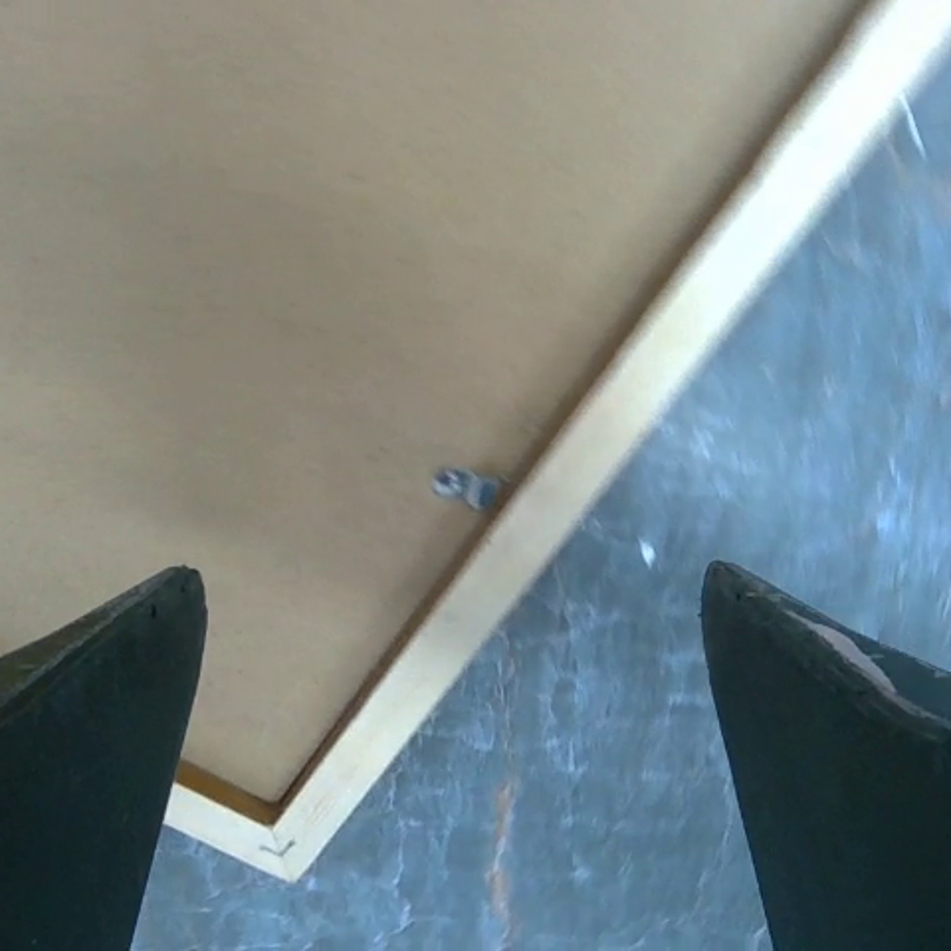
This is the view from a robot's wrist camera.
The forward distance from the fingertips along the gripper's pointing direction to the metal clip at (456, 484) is 0.045 metres.
